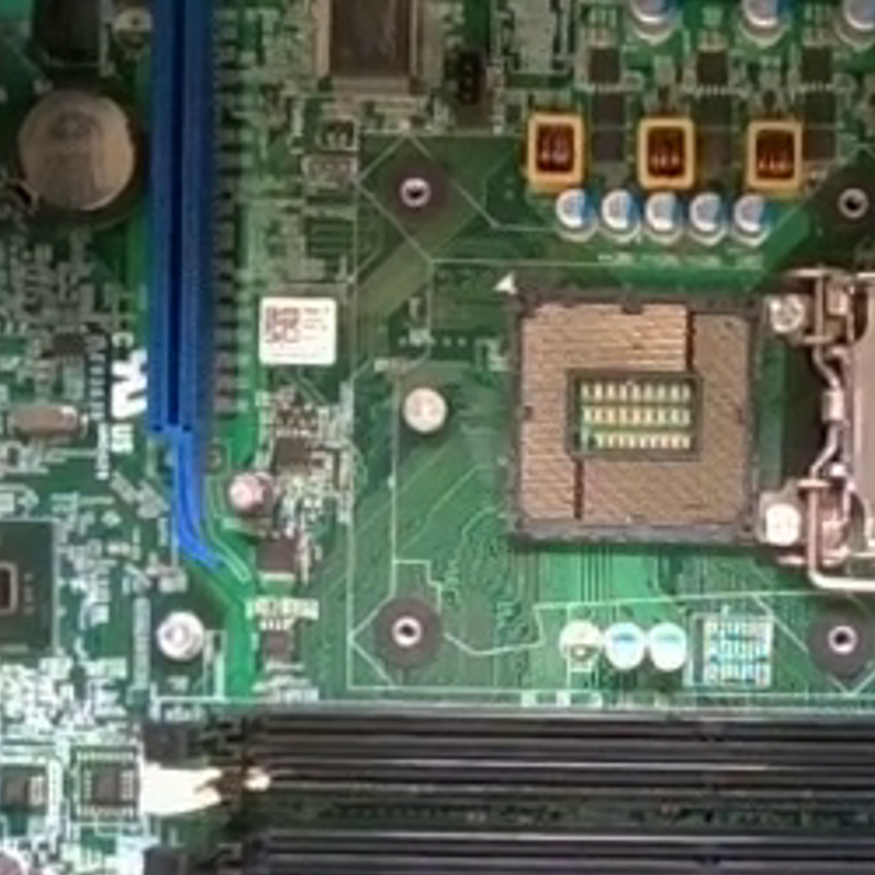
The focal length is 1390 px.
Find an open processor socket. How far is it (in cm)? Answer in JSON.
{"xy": [635, 407], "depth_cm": 23.9}
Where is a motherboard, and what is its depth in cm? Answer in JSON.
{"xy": [355, 435], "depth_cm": 24.0}
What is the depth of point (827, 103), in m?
0.239
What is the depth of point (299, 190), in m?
0.239
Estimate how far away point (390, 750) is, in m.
0.236
